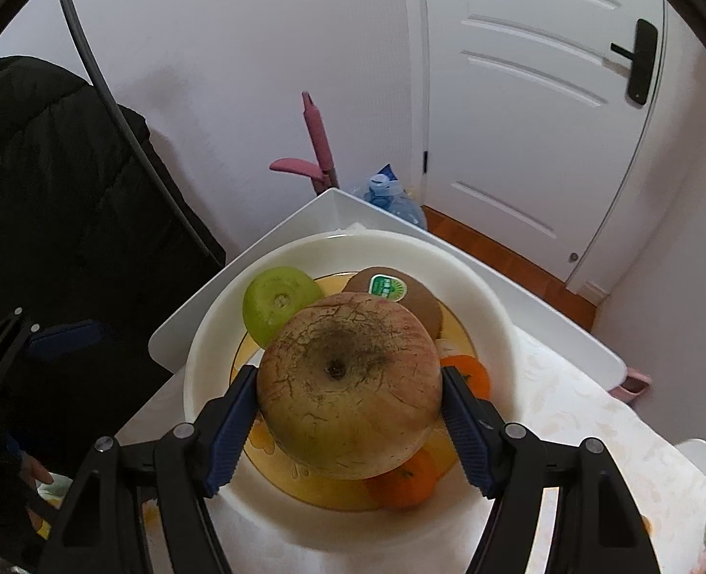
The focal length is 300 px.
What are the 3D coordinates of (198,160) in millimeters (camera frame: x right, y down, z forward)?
(-332, -275, 540)

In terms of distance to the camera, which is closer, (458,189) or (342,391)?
(342,391)

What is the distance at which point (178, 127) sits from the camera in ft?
1.506

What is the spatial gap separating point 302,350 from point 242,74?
2.161ft

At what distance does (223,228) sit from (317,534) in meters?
0.718

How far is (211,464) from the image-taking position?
63 millimetres

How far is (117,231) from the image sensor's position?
0.322 meters

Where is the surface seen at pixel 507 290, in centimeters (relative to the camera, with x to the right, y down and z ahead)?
(9.8, 0.2, 17.2)

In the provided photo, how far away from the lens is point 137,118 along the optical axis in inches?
13.37

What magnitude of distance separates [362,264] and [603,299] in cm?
122.5

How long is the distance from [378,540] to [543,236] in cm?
119.2

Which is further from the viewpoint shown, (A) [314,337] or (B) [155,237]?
(B) [155,237]

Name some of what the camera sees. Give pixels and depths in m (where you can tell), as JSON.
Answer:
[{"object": "black coat", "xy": [46, 196]}, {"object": "bowl", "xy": [468, 274], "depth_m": 0.180}, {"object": "large russet apple", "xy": [349, 390], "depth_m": 0.089}, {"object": "water bottle", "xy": [390, 196]}]

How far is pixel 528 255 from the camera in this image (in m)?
1.101

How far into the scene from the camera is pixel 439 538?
0.388 feet

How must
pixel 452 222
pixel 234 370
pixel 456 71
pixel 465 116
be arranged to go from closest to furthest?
pixel 234 370, pixel 456 71, pixel 465 116, pixel 452 222

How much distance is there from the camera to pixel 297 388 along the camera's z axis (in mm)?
93

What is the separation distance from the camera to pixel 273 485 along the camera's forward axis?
0.456ft
